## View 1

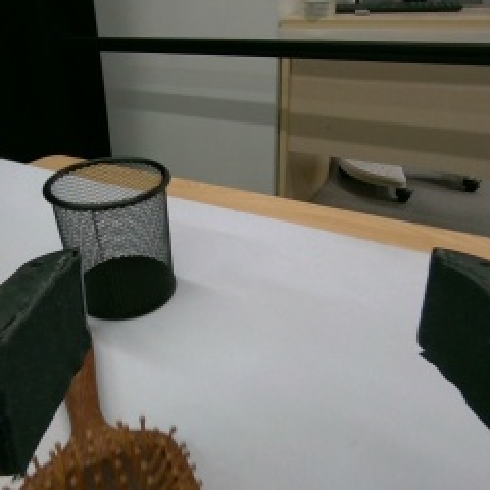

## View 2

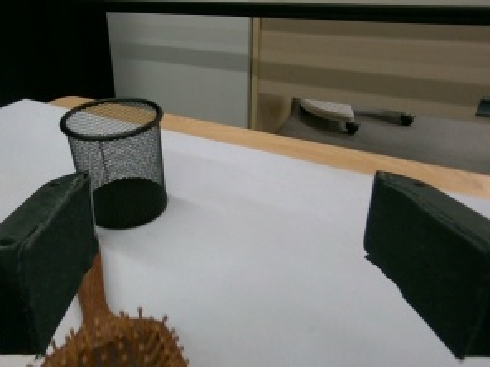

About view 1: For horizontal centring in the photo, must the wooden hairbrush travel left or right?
right
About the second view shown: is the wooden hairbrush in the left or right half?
left
